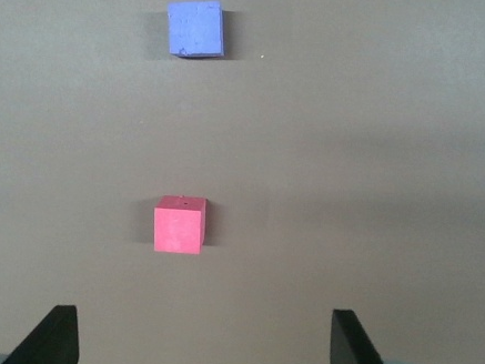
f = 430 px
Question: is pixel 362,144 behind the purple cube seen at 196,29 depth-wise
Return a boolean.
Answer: true

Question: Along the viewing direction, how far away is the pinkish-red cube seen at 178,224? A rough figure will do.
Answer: The distance between the camera and the pinkish-red cube seen at 178,224 comes out to 55 cm.

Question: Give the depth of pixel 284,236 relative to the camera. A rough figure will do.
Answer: The depth of pixel 284,236 is 61 cm.

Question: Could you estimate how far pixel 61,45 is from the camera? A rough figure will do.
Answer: From the viewpoint of this photo, pixel 61,45 is 56 cm away.

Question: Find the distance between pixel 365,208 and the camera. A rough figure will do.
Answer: From the viewpoint of this photo, pixel 365,208 is 60 cm away.

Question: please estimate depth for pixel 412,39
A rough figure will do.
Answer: The distance between the lens and pixel 412,39 is 55 cm.

